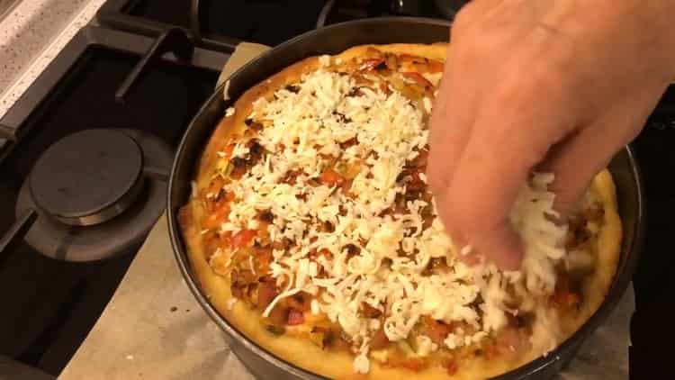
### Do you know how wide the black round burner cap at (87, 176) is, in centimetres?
7.5 centimeters

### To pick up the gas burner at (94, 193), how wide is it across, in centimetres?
10.8 centimeters

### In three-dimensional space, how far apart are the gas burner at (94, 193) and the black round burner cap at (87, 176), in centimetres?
1.4 centimeters

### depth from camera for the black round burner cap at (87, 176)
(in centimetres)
72.5 centimeters

